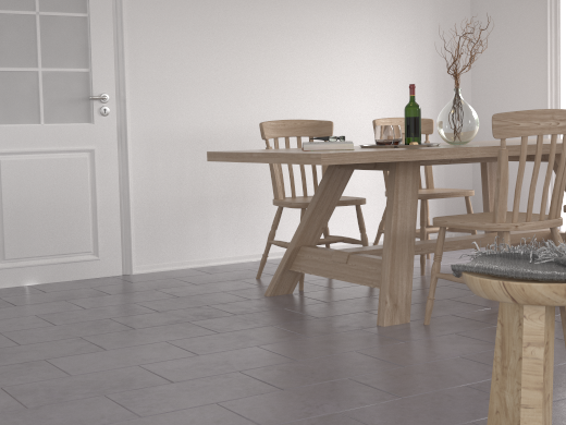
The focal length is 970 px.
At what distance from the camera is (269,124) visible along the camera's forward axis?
17.9 ft

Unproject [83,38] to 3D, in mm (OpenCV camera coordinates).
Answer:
(-1160, -1008, 5590)

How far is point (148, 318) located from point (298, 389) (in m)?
1.43

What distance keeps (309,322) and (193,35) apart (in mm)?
2392

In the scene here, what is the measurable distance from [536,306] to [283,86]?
4150mm

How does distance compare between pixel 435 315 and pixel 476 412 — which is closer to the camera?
pixel 476 412

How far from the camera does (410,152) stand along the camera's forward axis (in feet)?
13.6

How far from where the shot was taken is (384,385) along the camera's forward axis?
3.19 metres

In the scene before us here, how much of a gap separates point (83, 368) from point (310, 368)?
828 millimetres

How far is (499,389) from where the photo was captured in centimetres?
259

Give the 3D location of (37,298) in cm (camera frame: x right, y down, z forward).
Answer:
(-128, 45, 505)

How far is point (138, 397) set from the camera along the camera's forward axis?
3121 mm

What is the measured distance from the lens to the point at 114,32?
569 cm

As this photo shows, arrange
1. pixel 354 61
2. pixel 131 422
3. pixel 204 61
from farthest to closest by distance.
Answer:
pixel 354 61 → pixel 204 61 → pixel 131 422

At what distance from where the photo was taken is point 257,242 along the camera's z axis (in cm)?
626

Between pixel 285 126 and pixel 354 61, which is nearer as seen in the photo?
pixel 285 126

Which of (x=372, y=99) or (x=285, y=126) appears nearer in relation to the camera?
(x=285, y=126)

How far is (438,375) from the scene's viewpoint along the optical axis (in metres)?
3.30

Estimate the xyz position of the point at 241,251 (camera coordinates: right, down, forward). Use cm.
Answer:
(-27, 25, 620)

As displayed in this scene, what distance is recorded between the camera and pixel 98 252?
569cm

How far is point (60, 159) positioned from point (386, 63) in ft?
8.03

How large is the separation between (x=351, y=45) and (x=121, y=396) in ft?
13.0

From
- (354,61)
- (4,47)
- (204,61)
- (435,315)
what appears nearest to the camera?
(435,315)
